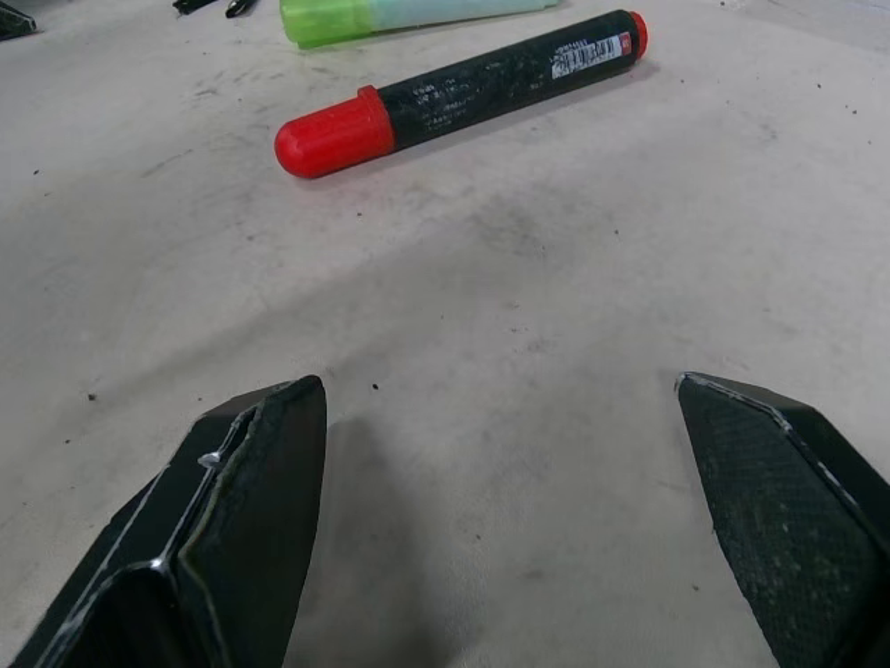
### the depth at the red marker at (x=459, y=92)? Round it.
7 inches.

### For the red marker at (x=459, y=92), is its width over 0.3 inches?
Yes.

